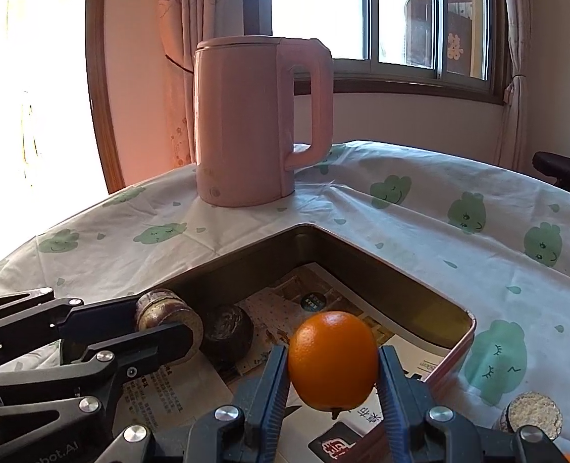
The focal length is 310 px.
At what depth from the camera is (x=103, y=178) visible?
96.0 centimetres

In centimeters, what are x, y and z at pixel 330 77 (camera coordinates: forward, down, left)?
(32.7, -18.1, -4.6)

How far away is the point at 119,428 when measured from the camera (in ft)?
0.448

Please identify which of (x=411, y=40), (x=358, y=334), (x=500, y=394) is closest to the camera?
(x=358, y=334)

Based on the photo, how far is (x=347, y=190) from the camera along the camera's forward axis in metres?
0.379

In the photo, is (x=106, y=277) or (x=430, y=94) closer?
(x=106, y=277)

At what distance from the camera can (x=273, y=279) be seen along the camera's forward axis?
0.244 metres

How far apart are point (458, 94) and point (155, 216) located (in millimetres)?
1775

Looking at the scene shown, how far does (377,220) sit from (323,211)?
0.066 meters

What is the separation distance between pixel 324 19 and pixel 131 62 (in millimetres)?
810

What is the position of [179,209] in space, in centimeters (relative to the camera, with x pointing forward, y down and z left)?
(40.7, -3.3, 14.3)

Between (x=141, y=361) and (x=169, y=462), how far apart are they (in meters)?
0.059

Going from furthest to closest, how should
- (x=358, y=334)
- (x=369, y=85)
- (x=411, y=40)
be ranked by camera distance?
(x=411, y=40)
(x=369, y=85)
(x=358, y=334)

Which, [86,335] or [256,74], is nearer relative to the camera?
[86,335]

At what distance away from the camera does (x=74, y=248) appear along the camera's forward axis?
1.058 ft

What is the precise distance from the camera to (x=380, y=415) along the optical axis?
5.24 inches

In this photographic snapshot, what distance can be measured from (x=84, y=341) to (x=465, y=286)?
26.5cm

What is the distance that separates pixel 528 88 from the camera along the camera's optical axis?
1.595 meters

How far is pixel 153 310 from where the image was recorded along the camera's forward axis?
14.1 cm

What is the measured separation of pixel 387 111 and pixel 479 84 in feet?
3.126

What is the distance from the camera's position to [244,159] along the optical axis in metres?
0.374

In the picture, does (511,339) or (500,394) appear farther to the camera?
(511,339)

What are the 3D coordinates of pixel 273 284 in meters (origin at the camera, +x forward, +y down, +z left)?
(0.245, 0.042, 0.009)
